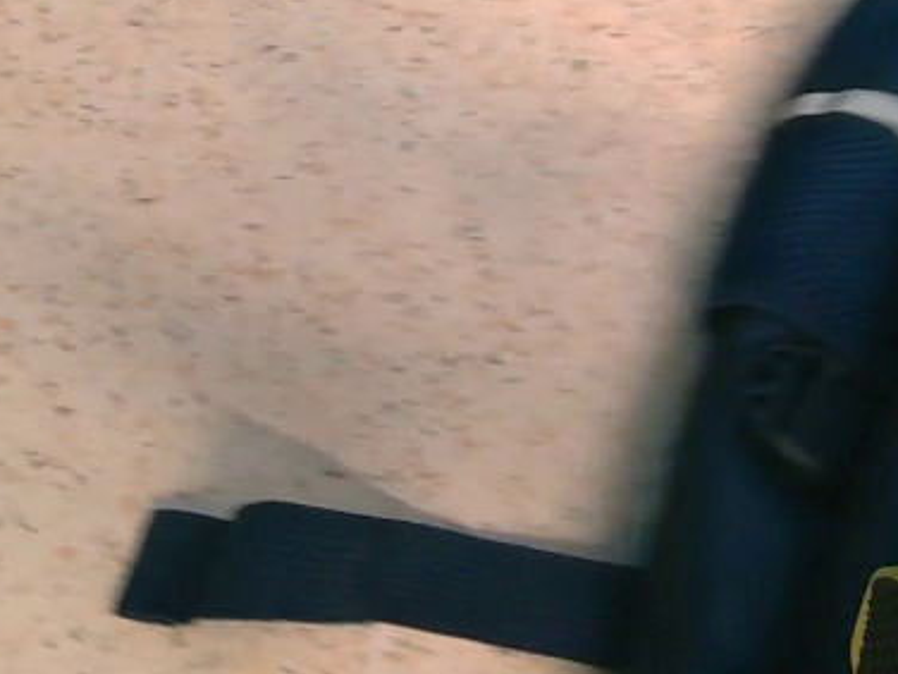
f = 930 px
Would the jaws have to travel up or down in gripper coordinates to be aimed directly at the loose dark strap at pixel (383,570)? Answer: down
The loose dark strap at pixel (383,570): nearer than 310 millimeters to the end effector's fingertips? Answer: yes
